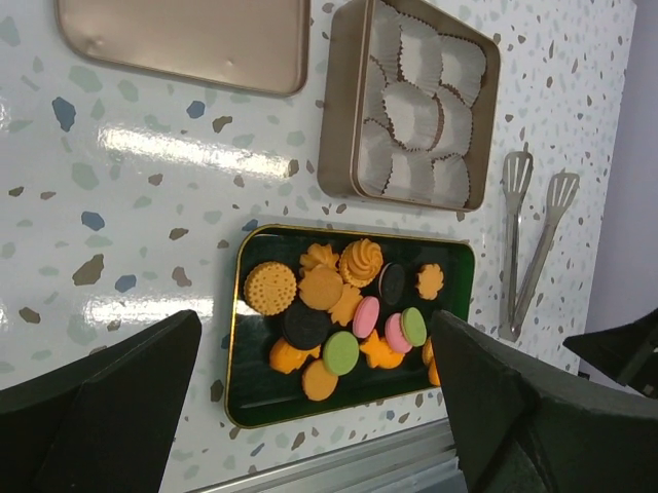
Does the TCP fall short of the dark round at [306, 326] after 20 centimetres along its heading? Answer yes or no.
No.

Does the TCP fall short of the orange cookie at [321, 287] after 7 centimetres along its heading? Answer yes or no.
Yes.

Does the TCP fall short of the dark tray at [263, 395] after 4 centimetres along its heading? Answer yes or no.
Yes.

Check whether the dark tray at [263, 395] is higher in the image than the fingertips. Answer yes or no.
No.

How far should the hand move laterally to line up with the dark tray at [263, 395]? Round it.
About 6 centimetres left.

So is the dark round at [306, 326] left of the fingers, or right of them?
Left, judging by the image.

